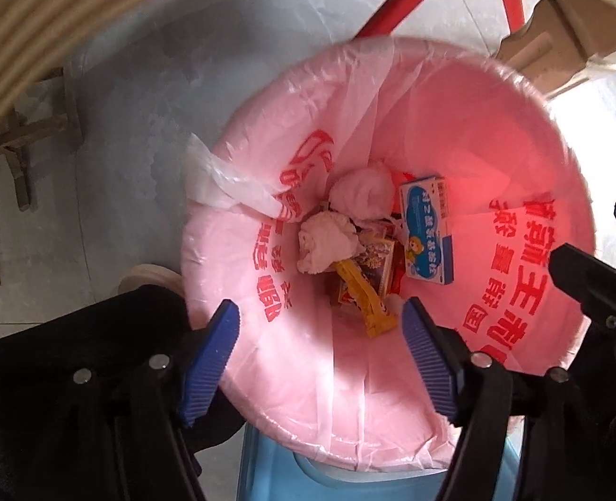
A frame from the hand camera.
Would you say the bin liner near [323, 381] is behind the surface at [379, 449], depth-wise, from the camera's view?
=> Yes.
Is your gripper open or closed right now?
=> My gripper is open, with its two fingers spread apart.
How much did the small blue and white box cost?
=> Can't tell from the photo.
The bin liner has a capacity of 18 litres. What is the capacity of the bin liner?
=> 18 litres
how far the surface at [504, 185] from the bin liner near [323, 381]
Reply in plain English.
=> Straight-line distance, the surface at [504, 185] to the bin liner near [323, 381]: 20.4 cm.
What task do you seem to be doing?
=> I seem to be putting rubbish into a lined bin or picking it out.
